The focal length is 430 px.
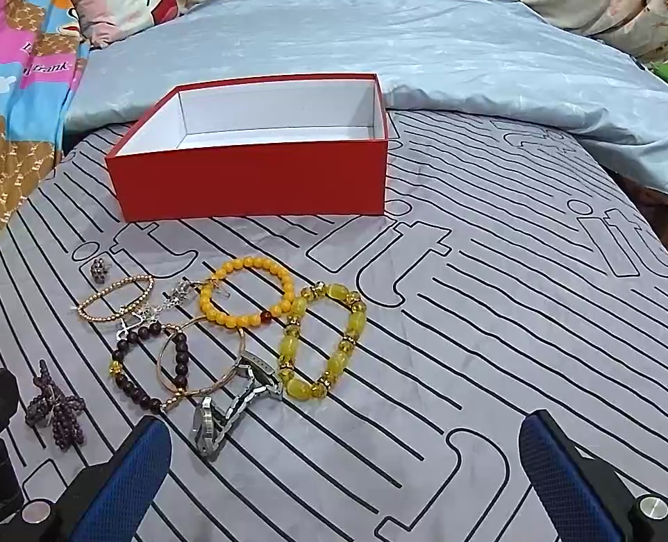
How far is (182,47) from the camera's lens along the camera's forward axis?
0.692 metres

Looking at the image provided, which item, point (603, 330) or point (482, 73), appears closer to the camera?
point (603, 330)

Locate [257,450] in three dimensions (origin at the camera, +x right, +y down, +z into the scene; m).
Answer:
(-0.039, 0.091, 0.205)

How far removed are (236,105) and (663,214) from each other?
0.626 metres

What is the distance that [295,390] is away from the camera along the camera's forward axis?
227 millimetres

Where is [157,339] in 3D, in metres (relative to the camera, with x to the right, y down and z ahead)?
(-0.114, 0.043, 0.259)

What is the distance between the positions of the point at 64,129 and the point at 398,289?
0.525 metres

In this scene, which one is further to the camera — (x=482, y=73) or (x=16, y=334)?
(x=482, y=73)

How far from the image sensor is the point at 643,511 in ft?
0.185

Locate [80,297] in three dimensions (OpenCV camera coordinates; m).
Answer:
(-0.194, 0.017, 0.288)

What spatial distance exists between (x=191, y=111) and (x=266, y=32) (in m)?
0.385

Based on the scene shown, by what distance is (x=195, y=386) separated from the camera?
0.234 m

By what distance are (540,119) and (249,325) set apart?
1.520 feet

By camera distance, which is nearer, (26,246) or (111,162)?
(111,162)

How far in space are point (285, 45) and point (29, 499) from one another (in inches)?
27.68

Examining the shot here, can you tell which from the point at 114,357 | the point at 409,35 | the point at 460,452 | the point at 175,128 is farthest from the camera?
the point at 409,35

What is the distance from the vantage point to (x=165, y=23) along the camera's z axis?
0.938 metres

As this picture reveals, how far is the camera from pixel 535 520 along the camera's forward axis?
0.166 meters

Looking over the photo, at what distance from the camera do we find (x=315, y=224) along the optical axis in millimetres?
336

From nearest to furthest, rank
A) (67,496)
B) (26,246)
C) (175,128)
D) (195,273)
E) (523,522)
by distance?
(67,496), (523,522), (195,273), (26,246), (175,128)

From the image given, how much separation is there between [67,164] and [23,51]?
0.323 m

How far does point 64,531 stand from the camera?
0.192 ft

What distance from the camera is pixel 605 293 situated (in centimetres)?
27.4
